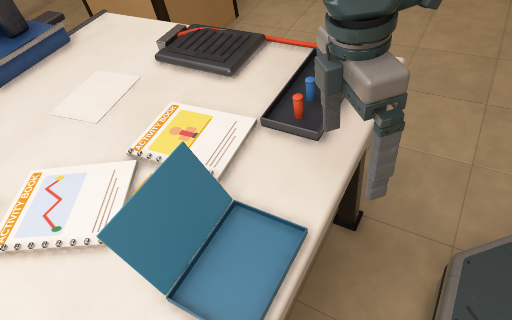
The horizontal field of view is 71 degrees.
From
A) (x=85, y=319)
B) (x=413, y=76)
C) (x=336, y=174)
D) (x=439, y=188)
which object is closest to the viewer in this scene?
(x=85, y=319)

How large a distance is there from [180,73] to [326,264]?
88.9 centimetres

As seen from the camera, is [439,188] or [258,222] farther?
[439,188]

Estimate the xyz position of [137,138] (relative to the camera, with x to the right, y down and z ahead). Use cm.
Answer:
(-30.1, -5.5, 91.6)

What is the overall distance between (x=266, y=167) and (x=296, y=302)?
740 mm

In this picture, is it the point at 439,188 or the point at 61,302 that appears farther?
the point at 439,188

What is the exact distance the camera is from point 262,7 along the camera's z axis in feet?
9.800

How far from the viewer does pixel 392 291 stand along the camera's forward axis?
4.248ft

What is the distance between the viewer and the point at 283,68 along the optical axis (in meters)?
1.036

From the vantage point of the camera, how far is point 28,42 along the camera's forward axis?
122.1cm

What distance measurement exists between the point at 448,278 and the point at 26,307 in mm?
1062

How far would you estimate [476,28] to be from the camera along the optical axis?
2.343 meters

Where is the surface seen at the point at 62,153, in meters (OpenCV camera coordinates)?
(-0.492, -0.017, 0.917)

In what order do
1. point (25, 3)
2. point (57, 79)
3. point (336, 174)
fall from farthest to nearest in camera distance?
point (25, 3)
point (57, 79)
point (336, 174)

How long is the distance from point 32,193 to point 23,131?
0.285 m

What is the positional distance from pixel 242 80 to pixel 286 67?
0.436 feet

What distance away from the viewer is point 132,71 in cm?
114.3

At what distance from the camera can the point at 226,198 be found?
0.704 metres

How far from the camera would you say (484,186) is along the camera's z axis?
153.5 centimetres

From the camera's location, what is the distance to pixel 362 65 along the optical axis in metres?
0.356

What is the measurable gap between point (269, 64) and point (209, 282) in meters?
0.670

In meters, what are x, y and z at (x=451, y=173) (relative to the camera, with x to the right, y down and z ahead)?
(0.870, 0.060, 1.604)

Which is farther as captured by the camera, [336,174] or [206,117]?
[206,117]
